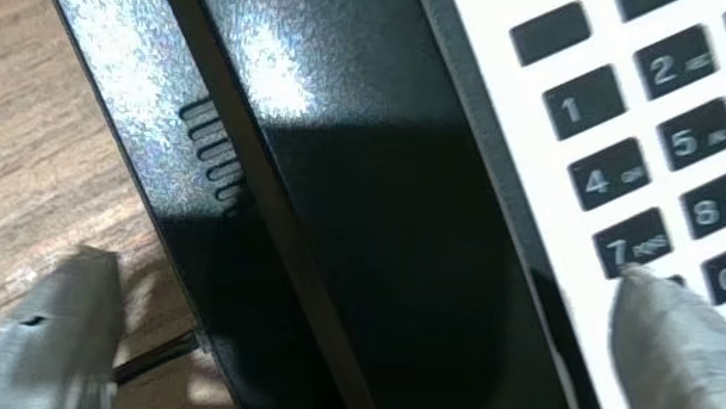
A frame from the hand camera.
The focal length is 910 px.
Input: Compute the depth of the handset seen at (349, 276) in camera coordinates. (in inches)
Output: Depth: 6.1 inches.
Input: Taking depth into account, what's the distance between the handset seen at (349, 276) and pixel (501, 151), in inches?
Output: About 2.0 inches, straight-line.
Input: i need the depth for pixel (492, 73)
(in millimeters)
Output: It's roughly 188 millimeters from the lens.
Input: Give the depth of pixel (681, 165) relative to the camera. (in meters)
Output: It's roughly 0.199 meters from the lens.
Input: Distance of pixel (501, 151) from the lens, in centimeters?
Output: About 18.9 centimeters from the camera.
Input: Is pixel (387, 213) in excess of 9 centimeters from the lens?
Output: Yes.
